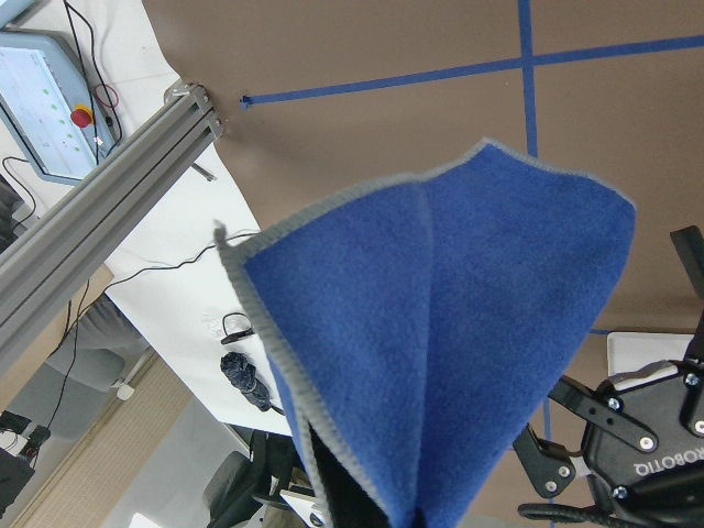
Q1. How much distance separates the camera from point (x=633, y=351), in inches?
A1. Around 27.9 inches.

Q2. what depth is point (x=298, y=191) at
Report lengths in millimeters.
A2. I'd estimate 698 millimeters.

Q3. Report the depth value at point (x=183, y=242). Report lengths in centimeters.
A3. It's about 105.6 centimeters away.

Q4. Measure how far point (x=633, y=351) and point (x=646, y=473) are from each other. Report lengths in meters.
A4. Straight line: 0.483 meters.

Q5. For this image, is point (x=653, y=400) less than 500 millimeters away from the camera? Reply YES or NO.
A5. YES

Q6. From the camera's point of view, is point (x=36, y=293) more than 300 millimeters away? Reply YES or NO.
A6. YES

